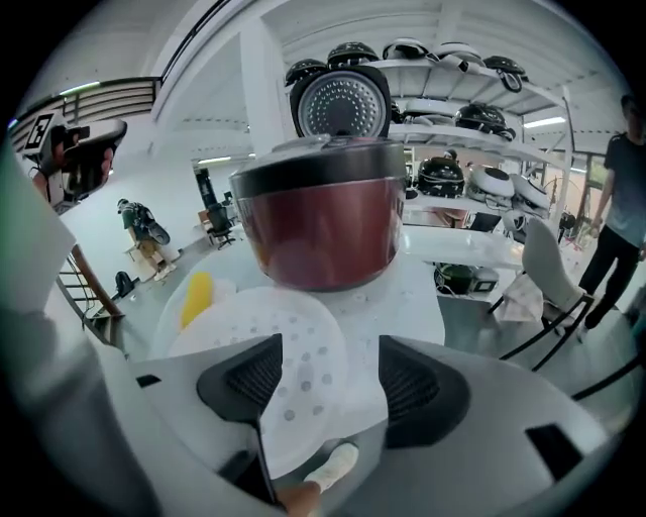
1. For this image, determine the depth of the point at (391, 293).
0.229 meters.
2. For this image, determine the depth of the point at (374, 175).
0.137 meters.
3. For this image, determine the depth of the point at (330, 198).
0.138 meters.
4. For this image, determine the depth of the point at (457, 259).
0.894 meters.
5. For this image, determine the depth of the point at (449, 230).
1.259 meters.
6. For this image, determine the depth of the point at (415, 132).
0.619 meters.
